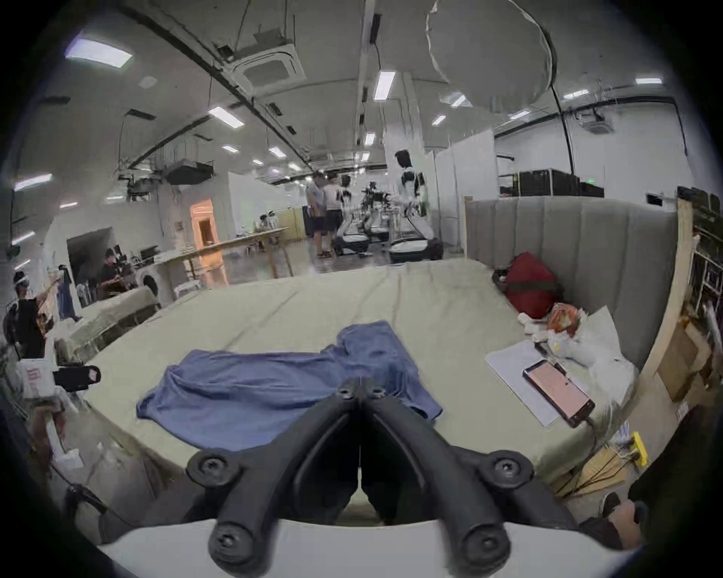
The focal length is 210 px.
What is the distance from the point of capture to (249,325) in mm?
682

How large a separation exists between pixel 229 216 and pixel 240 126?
134.41 inches

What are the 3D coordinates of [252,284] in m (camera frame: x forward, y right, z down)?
(1.231, -0.685, -0.029)

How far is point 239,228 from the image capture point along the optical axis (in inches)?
254.08

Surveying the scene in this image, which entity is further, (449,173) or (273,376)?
(449,173)

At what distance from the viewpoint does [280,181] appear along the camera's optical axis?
7.198 m

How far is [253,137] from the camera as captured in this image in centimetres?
602.6

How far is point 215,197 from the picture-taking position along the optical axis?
19.205 ft

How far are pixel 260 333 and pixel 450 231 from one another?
3678 mm

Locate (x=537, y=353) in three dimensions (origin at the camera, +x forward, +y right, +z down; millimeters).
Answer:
(365, 400, 145)

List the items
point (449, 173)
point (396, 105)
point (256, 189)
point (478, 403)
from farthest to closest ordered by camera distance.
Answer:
point (256, 189) → point (396, 105) → point (449, 173) → point (478, 403)

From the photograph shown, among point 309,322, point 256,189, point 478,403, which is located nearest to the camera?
point 478,403

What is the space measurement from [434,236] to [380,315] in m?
2.322

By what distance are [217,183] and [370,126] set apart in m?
5.659

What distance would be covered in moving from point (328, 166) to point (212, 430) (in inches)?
358.25

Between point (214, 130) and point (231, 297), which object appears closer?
point (231, 297)

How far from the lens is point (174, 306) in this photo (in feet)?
3.365

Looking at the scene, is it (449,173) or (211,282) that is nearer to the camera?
(449,173)

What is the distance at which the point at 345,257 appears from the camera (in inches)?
157.97

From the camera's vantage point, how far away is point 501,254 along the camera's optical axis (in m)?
0.811

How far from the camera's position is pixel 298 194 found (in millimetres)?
7463

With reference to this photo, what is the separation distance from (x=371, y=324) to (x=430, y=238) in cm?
235.2

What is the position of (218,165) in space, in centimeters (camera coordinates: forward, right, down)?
(595.6, -539.0, -467.8)
